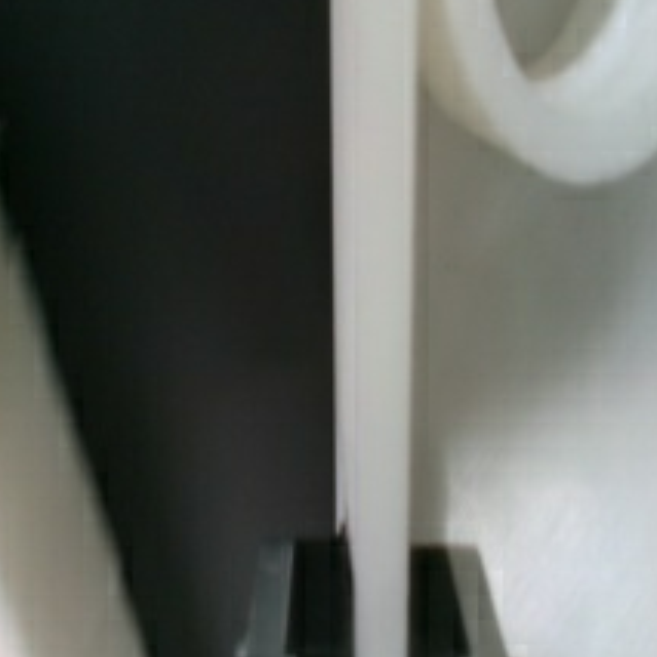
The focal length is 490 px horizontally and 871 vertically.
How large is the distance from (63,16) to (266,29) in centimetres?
4.6

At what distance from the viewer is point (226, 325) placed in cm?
12.2

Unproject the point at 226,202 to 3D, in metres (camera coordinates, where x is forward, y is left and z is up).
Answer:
(0.116, 0.024, 0.017)

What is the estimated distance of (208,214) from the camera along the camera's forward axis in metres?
0.117

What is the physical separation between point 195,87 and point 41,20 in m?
0.035

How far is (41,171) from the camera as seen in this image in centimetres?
11.6

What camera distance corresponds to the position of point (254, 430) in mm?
127

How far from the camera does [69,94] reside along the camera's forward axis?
0.113 m

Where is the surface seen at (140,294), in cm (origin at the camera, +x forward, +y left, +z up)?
(12.2, 4.7, 0.5)

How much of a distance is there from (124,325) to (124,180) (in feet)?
0.068

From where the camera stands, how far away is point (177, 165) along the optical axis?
115 mm

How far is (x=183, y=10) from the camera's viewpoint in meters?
0.109

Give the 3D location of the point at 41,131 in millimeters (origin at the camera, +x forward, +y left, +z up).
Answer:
(115, 67, 26)

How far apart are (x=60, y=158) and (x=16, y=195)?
1.2cm

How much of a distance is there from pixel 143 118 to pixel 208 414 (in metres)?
0.044

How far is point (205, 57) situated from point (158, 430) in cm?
5.5

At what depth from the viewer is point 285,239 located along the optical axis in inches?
4.64

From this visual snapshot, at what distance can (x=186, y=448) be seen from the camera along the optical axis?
0.129 meters
